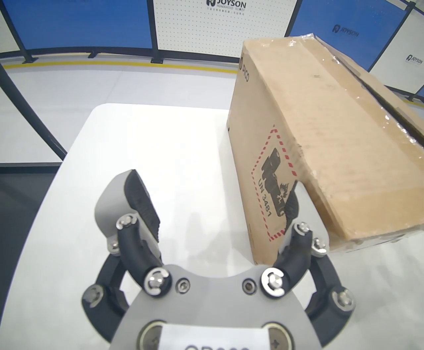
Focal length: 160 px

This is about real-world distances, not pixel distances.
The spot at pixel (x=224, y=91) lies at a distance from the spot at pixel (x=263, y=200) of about 1740 millimeters.
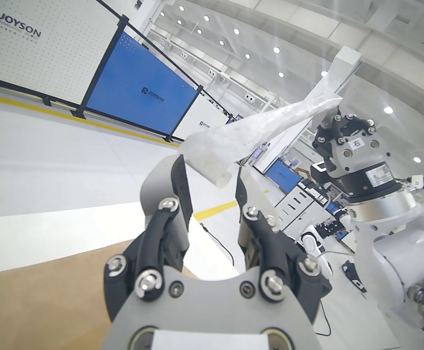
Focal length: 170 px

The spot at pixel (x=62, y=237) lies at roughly 333 millimeters from the camera.
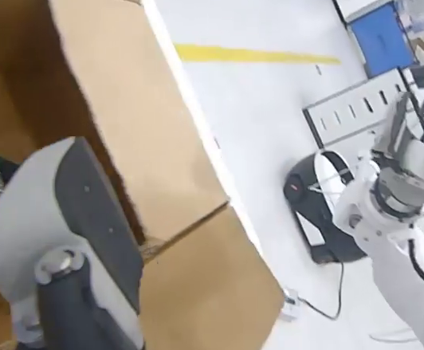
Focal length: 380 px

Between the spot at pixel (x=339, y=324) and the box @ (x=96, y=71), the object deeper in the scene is the spot at pixel (x=339, y=324).
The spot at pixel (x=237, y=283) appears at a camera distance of 367 millimeters.
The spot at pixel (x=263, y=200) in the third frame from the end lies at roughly 181 millimeters from the camera.
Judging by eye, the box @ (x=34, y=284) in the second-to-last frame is 148 millimeters from the camera.
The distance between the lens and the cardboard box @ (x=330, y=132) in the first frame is 120 millimeters.
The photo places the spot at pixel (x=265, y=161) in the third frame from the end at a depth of 173 millimeters.
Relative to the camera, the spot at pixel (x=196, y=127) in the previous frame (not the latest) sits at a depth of 3433 millimeters.
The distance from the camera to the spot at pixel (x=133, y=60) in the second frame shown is 1852 millimeters.
